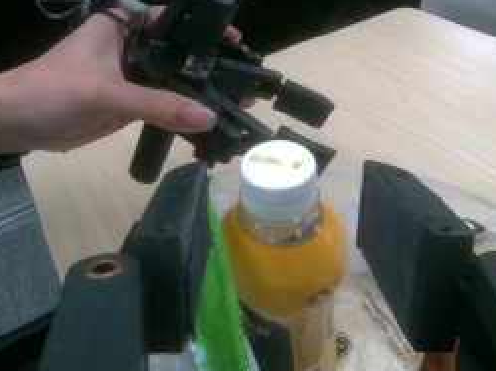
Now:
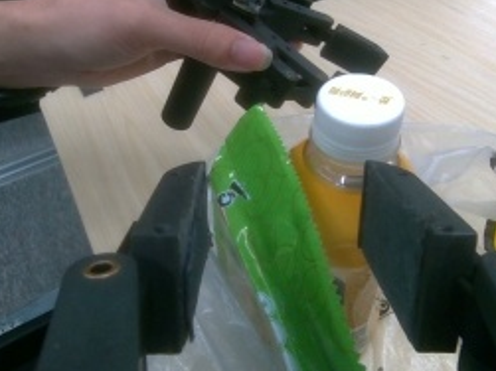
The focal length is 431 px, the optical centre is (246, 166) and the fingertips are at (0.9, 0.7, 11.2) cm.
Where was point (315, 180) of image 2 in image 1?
[247, 238]
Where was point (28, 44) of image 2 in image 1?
out of view
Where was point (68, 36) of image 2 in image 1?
[32, 109]
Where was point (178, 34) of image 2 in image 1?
[131, 103]
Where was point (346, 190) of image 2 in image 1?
[279, 245]
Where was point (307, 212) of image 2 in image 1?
[227, 269]
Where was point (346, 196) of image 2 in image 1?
[279, 250]
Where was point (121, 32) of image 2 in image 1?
[79, 104]
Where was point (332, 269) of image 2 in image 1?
[266, 316]
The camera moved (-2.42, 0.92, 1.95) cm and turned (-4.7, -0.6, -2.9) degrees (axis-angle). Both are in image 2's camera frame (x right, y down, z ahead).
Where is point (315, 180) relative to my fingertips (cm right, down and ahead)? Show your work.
Same point in image 1: (247, 238)
Lens distortion: small
With the camera's turn undone = (247, 238) rotated by (4.7, 0.6, 2.9) degrees = (249, 202)
Shift in x = 249 - 315 = -66 px
Pixels from centre = 249 - 246 = 3 px
Depth = (focal length * move right - pixels from centre * move ahead) / shift = (431 * (-2.42) - 3 * 1.95) / (-66) = (-1043.02 - 5.85) / (-66) = -1048.87 / (-66) = 15.9 cm
Right of the camera = (x - centre x) * depth / focal length = (315 - 246) * 15.9 / 431 = 2.5 cm
Down from the camera = (y - centre y) * depth / focal length = (180 - 166) * 15.9 / 431 = 0.5 cm
Offset = (right, down, depth) - fingertips = (2.5, 0.5, 15.9) - (0.9, 0.7, 11.2) = (1.6, -0.2, 4.7) cm
Is that point where the fingertips would close? no
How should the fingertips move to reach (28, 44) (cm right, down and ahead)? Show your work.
Same point in image 1: out of view, so can't triangulate
Depth ≈ 22.4 cm
Right of the camera = (x - centre x) * depth / focal length = (28 - 246) * 22.4 / 431 = -11.3 cm
Down from the camera = (y - centre y) * depth / focal length = (44 - 166) * 22.4 / 431 = -6.3 cm
Offset = (right, down, depth) - fingertips = (-11.3, -6.3, 22.4) - (0.9, 0.7, 11.2) = (-12.2, -7.0, 11.2) cm
Is that point where the fingertips would close? no
